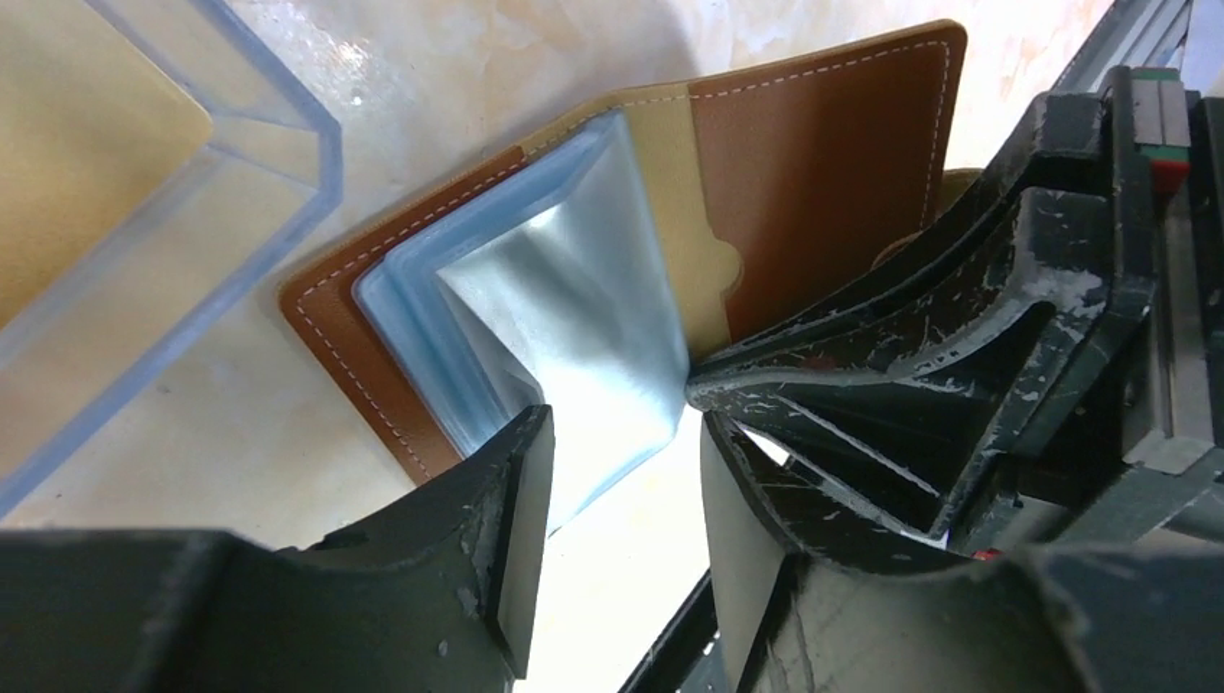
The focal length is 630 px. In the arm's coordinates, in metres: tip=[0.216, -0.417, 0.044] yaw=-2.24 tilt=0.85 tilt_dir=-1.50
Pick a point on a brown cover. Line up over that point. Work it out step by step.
Brown cover: pixel (788, 147)
Going straight down, the gripper lands at: (573, 400)
Gap right in the image: about 0.043 m
Gap up in the image: about 0.063 m
Image right, in the arm's axes = (cos(yaw), sin(yaw)) = (cos(-2.24), sin(-2.24)) = (-0.620, -0.784)
Image up, in the arm's axes = (-sin(yaw), cos(yaw)) = (0.784, -0.620)
Move = gap right * image right + gap up * image up = 0.043 * (-0.620, -0.784) + 0.063 * (0.784, -0.620) = (0.023, -0.073) m
Target = tip + move = (0.216, -0.417) + (0.023, -0.073) = (0.239, -0.490) m
Distance to move = sqrt(0.023^2 + (-0.073)^2) = 0.077 m
Lined up already (within 0.02 m)? 0.077 >= 0.02, so no
